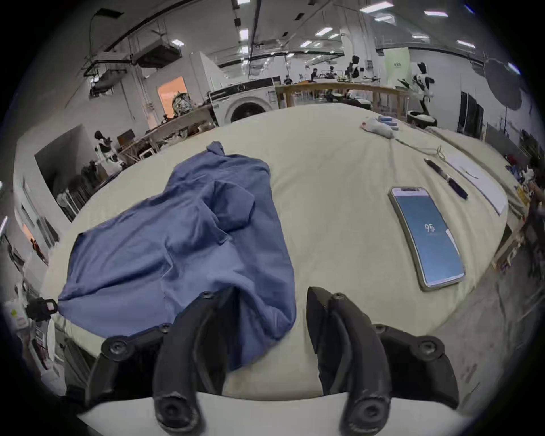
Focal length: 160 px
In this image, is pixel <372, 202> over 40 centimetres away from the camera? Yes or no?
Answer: No
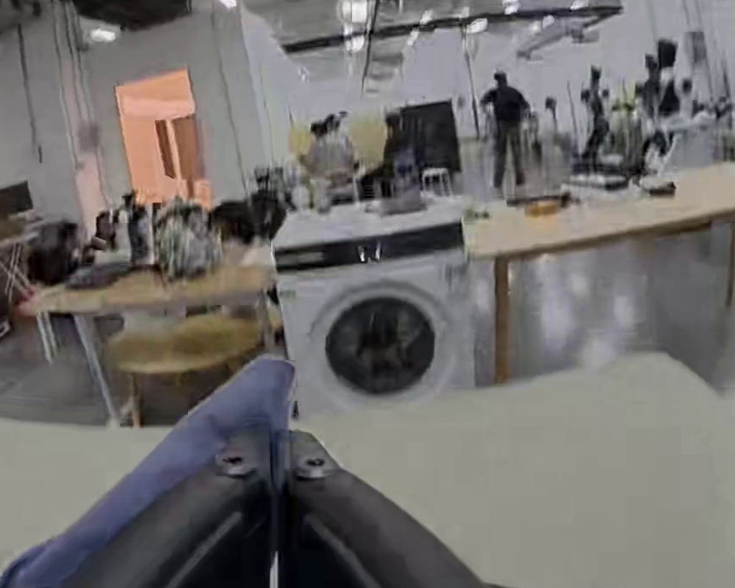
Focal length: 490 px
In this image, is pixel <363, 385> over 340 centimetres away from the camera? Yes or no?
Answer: No
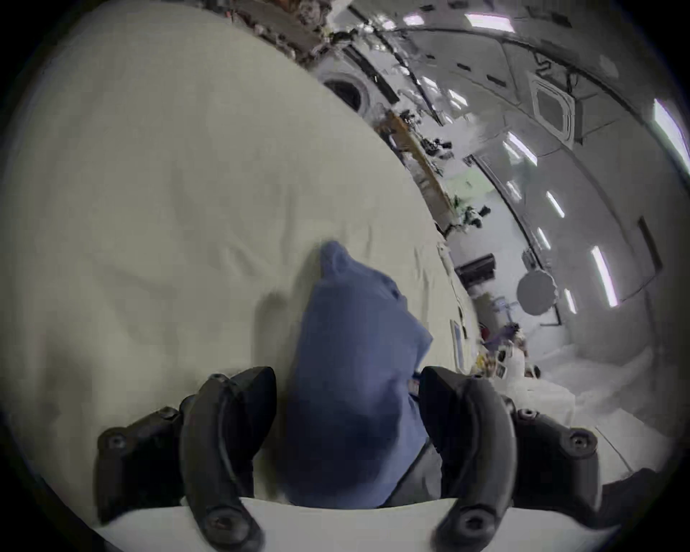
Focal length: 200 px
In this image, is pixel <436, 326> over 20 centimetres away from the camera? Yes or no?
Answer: Yes
